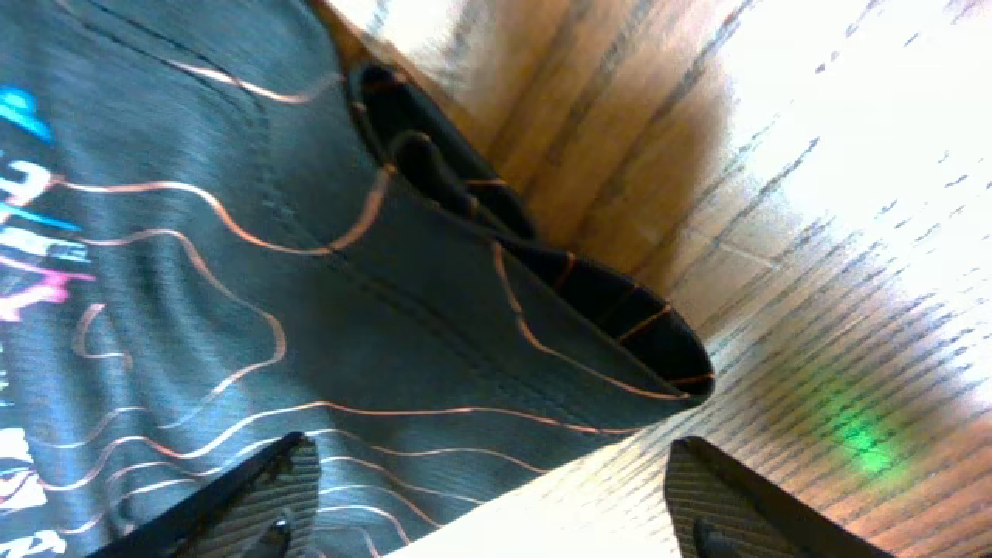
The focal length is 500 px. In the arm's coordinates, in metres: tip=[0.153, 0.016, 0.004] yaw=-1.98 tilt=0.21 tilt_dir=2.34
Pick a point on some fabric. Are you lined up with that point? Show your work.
Fabric: at (281, 272)
Spot straight below the gripper: (491, 455)
Error right in the image: about -0.034 m
Error up in the image: about 0.036 m
Image right, in the arm's axes = (cos(yaw), sin(yaw)) = (cos(-1.98), sin(-1.98)) = (-0.398, -0.917)
Image up, in the arm's axes = (-sin(yaw), cos(yaw)) = (0.917, -0.398)
Move = error right * image right + error up * image up = -0.034 * (-0.398, -0.917) + 0.036 * (0.917, -0.398) = (0.047, 0.017) m
New position = tip + move = (0.153, 0.016) + (0.047, 0.017) = (0.200, 0.033) m
Distance to move = sqrt(0.047^2 + 0.017^2) = 0.050 m
Lined up (within 0.02 m)? 0.050 >= 0.02, so no
